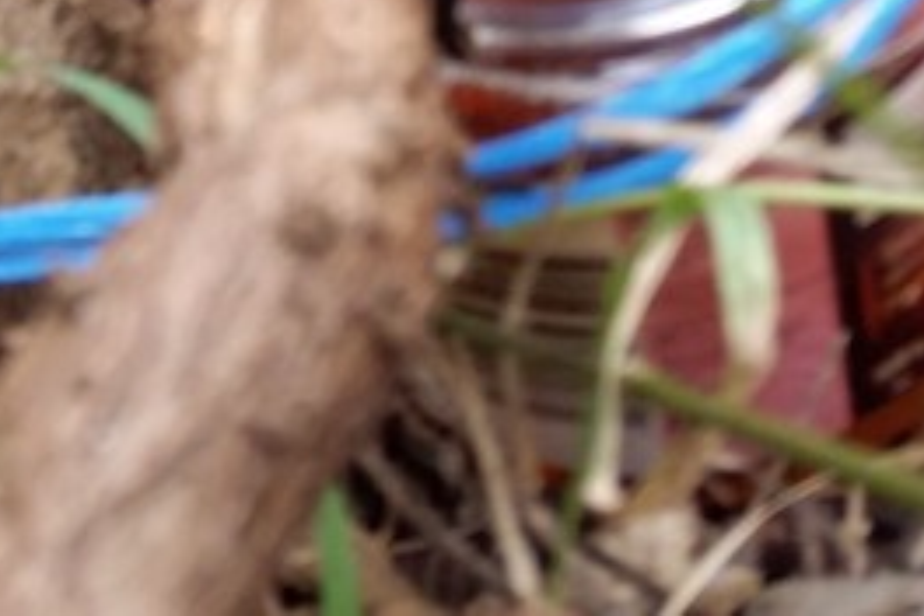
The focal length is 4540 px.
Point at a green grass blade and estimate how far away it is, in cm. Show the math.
Position in the image: (743, 278)
Edges: (733, 190), (757, 379)
Span in pixels = √((757 − 733)² + (379 − 190)²) = 191 px
Physical span ≈ 1.8 cm
Distance = focal length × physical span ÷ span in pixels = 4540 × 1.8 ÷ 191 = 42.8 cm
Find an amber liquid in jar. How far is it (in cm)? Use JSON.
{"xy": [834, 267], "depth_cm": 46.8}
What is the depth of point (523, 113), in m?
0.459
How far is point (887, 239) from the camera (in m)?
0.468
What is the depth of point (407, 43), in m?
0.402
